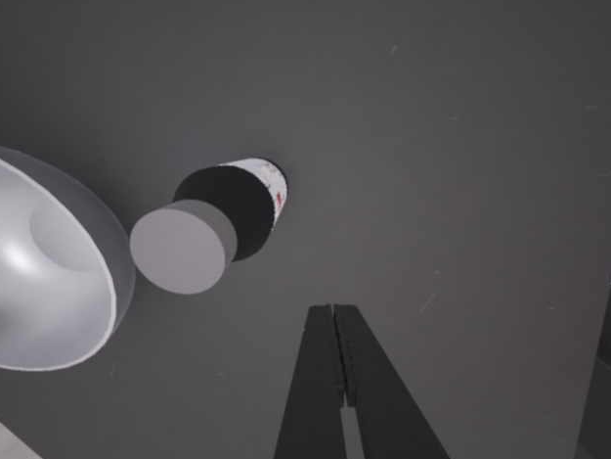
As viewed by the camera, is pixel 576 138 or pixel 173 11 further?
pixel 576 138

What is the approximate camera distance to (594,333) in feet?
0.791

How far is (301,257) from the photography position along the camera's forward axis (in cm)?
21.7

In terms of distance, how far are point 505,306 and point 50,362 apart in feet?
1.363

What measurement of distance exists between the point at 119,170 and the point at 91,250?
0.084 meters

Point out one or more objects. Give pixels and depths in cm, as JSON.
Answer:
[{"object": "bottle", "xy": [202, 232], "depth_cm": 7.0}, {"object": "bowl", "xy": [54, 266], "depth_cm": 22.0}]

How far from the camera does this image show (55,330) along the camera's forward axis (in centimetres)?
20.6

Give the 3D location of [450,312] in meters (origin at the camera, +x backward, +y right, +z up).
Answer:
(-0.235, 0.152, -0.087)

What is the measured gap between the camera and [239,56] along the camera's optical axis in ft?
0.535

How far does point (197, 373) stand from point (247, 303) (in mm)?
122

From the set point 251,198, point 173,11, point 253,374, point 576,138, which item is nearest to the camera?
point 251,198

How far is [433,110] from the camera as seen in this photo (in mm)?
172

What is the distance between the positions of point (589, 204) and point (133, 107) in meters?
0.384

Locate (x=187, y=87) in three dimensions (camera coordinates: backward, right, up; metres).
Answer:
(-0.170, -0.087, 0.105)

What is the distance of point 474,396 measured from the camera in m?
0.278

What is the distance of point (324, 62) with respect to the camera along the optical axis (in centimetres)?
16.3

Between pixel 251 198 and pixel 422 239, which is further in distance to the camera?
pixel 422 239

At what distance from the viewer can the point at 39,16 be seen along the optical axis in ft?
0.518
